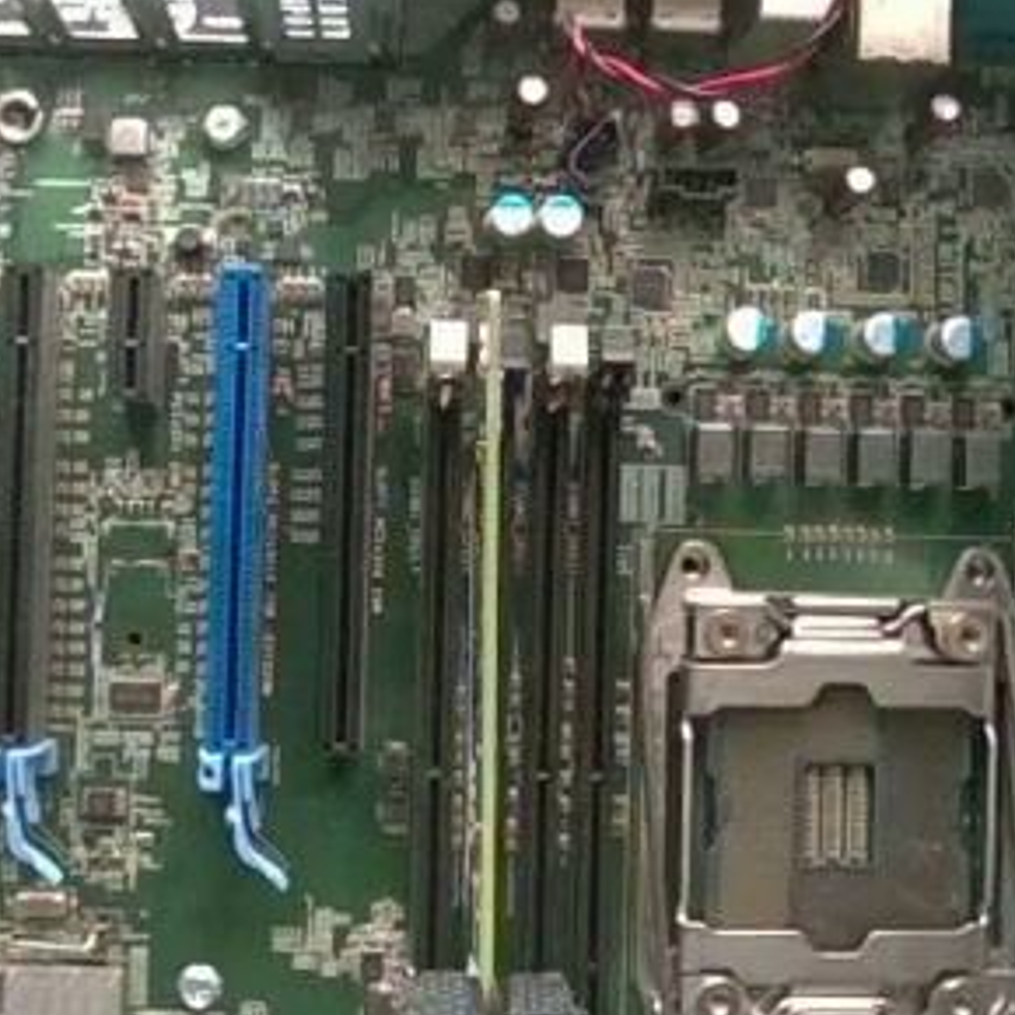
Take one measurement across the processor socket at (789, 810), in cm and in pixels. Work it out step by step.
Physical span ≈ 7.0 cm
Edges: (638, 810), (1002, 810)
Apparent span = 1002 − 638 = 364 px
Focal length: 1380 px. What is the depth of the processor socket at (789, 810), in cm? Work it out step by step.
Distance = focal length × physical span / apparent span = 1380 × 7.0 / 364 = 26.5 cm
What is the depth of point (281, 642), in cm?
26.4
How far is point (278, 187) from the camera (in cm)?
26.7
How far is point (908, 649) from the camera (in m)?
0.26
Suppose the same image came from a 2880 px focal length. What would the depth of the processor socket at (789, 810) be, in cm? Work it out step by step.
Distance = focal length × physical span / apparent span = 2880 × 7.0 / 364 = 55.4 cm
